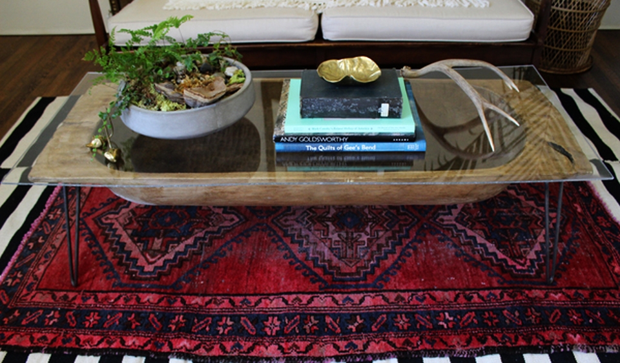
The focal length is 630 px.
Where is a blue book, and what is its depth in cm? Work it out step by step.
Location: (351, 147)
Opposite edges: (275, 147), (425, 146)
Size in the image = sqrt((425 - 275)^2 + (147 - 146)^2) = 150 px
True size ≈ 31.6 cm
Distance from the camera = focal length * true size / size in the image = 630 * 31.6 / 150 = 132.7 cm
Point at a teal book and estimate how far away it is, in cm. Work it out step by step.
Location: (342, 123)
Opposite edges: (281, 118), (414, 122)
Size in the image = sqrt((414 - 281)^2 + (122 - 118)^2) = 133 px
True size ≈ 28.0 cm
Distance from the camera = focal length * true size / size in the image = 630 * 28.0 / 133 = 132.6 cm
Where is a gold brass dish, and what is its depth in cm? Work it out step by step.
Location: (349, 70)
Opposite edges: (316, 70), (380, 70)
Size in the image = 380 - 316 = 64 px
True size ≈ 14.4 cm
Distance from the camera = focal length * true size / size in the image = 630 * 14.4 / 64 = 141.8 cm
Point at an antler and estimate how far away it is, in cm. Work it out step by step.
Location: (467, 86)
Opposite edges: (404, 67), (518, 123)
Size in the image = sqrt((518 - 404)^2 + (123 - 67)^2) = 127 px
True size ≈ 29.0 cm
Distance from the camera = focal length * true size / size in the image = 630 * 29.0 / 127 = 143.9 cm
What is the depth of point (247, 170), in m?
1.308
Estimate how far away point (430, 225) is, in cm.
158.4
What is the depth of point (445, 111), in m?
1.493
